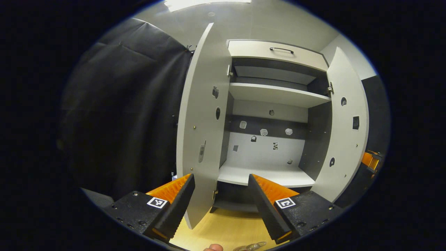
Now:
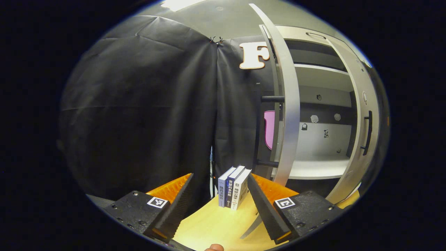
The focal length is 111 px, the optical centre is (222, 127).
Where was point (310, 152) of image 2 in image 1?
[259, 162]
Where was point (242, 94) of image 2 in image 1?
hidden
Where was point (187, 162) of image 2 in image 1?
[150, 162]
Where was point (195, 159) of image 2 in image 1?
[156, 160]
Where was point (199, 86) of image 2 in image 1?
[165, 95]
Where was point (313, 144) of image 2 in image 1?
[262, 154]
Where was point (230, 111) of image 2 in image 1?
hidden
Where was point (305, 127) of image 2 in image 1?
[254, 139]
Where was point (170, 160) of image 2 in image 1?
[135, 159]
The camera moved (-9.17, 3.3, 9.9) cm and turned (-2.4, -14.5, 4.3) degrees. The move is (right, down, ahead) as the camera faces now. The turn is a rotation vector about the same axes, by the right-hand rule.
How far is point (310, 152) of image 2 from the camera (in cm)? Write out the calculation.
In image 1: (259, 162)
Lens distortion: too large to triangulate
Depth by eye ≈ 45.8 cm
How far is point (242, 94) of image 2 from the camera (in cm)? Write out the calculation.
In image 1: hidden, so can't triangulate
Depth by eye ≈ 75.0 cm
